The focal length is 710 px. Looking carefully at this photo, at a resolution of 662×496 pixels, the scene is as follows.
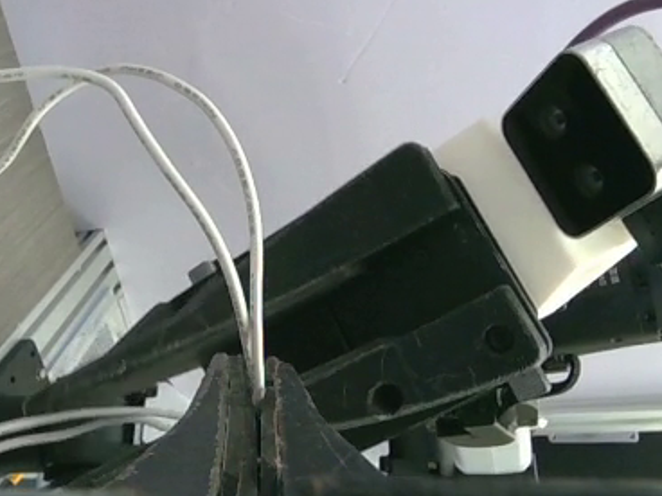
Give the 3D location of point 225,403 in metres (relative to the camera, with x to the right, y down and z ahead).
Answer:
(-0.016, 0.023, 0.104)

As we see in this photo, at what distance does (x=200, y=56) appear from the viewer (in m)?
0.709

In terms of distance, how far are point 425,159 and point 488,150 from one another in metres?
0.025

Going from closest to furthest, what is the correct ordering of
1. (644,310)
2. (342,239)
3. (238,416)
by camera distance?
(238,416) < (342,239) < (644,310)

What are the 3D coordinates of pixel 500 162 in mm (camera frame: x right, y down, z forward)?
(47, -24, 203)

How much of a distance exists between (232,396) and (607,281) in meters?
0.184

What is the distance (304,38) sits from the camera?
69.6cm

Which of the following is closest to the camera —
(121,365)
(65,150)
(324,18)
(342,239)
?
(121,365)

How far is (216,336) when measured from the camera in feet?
0.564

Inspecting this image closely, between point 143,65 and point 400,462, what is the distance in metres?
0.462

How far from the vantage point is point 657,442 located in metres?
1.010

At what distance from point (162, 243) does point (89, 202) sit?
97mm

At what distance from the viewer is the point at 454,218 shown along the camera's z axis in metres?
0.189

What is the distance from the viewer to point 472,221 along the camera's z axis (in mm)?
190

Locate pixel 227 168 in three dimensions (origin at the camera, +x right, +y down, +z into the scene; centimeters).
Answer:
(-11.3, -8.6, 76.5)

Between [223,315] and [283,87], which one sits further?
[283,87]

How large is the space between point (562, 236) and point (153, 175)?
639 millimetres

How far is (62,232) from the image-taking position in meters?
0.725

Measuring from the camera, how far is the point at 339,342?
0.619 ft

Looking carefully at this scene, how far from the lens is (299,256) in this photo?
7.34 inches

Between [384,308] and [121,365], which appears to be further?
[384,308]

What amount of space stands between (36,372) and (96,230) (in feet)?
0.761

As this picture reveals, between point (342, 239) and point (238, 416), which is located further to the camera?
point (342, 239)
